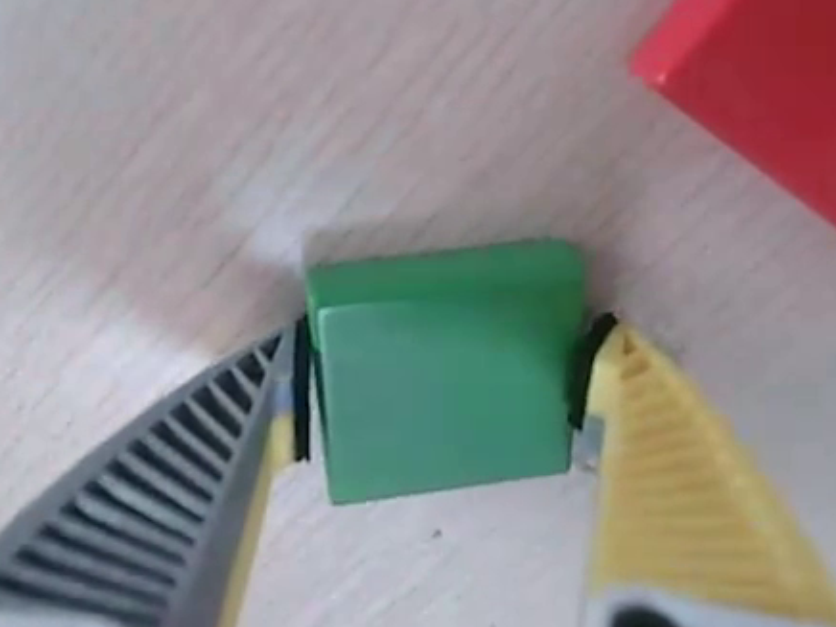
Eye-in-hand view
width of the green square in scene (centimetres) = 3.9
